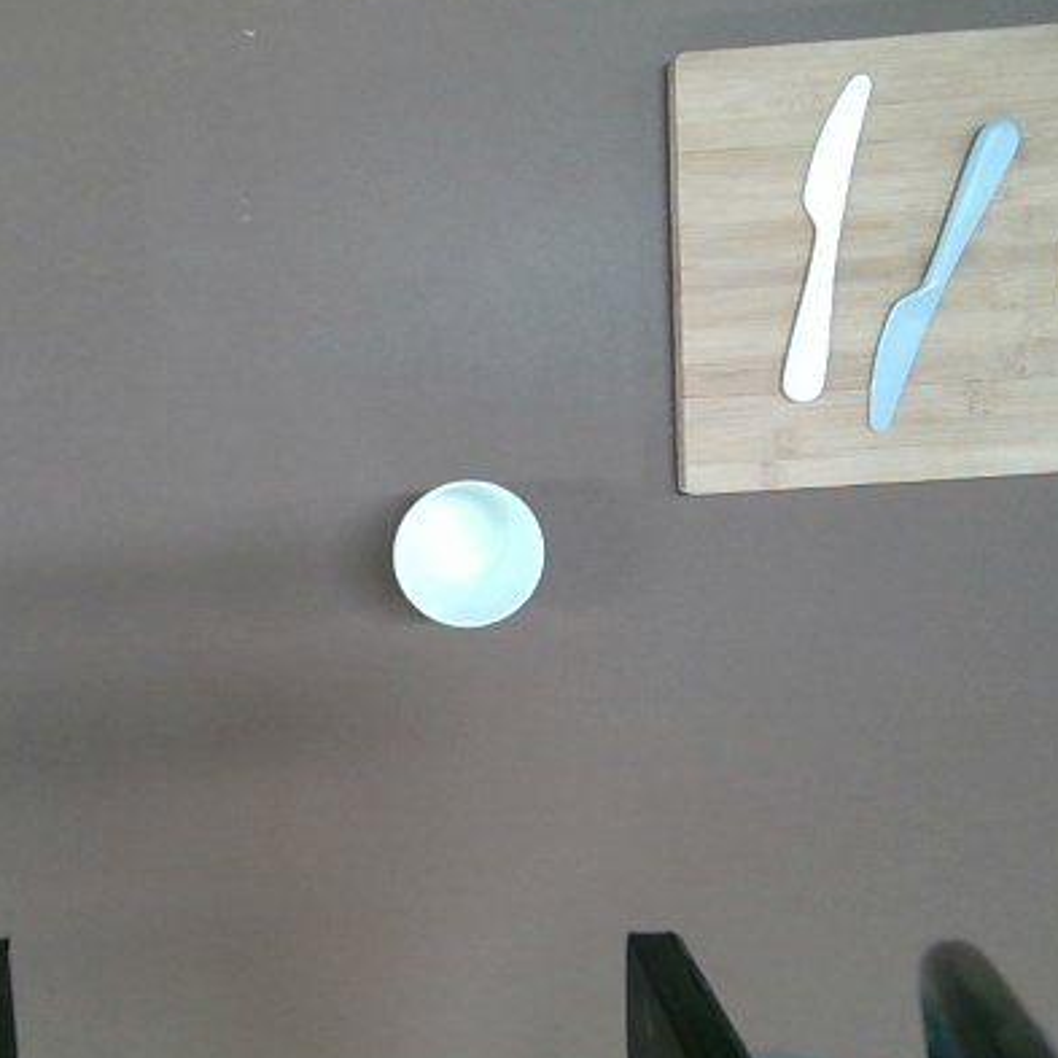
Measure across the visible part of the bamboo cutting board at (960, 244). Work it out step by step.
Real size: about 23.7 cm
Edge pixels: (947, 34), (975, 475)
Size in pixels = sqrt((975 - 947)^2 + (475 - 34)^2) = 442 px
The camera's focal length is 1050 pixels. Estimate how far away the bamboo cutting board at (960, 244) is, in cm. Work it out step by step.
Depth = focal length * real size / size in pixels = 1050 * 23.7 / 442 = 56.3 cm
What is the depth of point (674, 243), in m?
0.576
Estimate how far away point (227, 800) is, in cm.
64.2
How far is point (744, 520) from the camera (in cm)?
60.8
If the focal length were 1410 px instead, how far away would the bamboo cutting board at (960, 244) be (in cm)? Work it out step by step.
Depth = focal length * real size / size in pixels = 1410 * 23.7 / 442 = 75.6 cm
